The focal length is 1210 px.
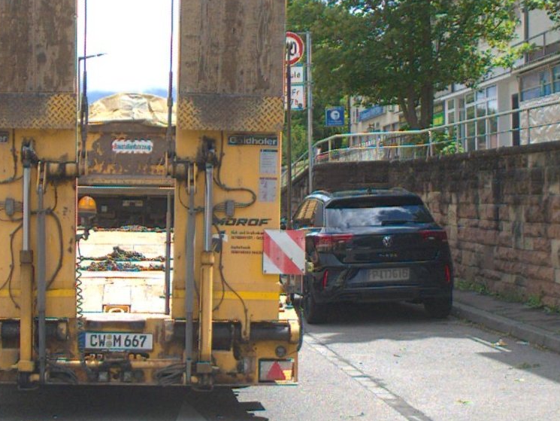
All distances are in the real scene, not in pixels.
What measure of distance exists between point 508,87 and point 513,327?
25646 millimetres

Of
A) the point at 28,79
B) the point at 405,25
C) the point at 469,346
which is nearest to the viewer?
the point at 28,79

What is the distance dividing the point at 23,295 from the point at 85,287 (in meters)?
0.92

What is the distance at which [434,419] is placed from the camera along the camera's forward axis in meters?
8.47

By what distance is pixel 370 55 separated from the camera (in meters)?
25.3

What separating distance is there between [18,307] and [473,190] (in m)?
10.4

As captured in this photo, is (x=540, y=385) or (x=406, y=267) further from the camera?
(x=406, y=267)

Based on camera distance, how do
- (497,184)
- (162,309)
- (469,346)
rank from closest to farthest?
(162,309)
(469,346)
(497,184)

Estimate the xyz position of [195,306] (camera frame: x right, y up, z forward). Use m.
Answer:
(-0.57, -0.61, 8.10)

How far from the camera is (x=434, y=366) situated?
11.2 m

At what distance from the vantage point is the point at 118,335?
843cm

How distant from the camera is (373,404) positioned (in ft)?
30.2

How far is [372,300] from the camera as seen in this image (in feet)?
48.5

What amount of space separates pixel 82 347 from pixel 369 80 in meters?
18.0

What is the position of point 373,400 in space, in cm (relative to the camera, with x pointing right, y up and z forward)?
(71, -138, 945)

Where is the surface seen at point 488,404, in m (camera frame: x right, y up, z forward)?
(1.53, -1.37, 9.21)

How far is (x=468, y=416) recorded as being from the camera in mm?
8736

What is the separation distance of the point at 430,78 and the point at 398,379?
15765 mm

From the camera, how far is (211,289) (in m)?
8.13

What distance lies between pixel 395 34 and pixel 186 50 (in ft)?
54.9

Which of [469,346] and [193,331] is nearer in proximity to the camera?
[193,331]

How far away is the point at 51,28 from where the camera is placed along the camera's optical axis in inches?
313

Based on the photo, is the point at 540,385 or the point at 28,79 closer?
the point at 28,79
